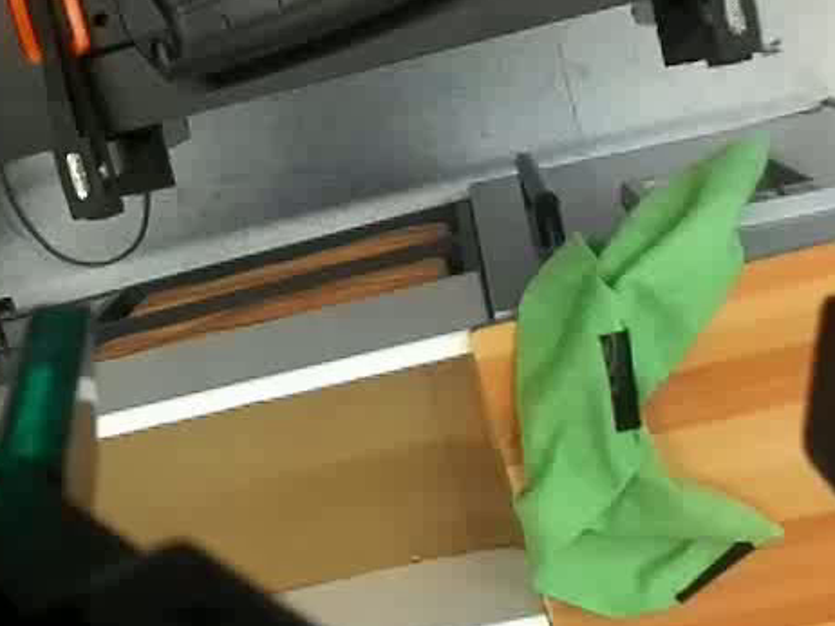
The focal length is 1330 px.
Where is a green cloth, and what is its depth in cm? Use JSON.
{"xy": [633, 531], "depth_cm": 67.5}
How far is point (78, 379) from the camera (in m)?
0.136
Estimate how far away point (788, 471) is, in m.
0.681
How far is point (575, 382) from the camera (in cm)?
65.8
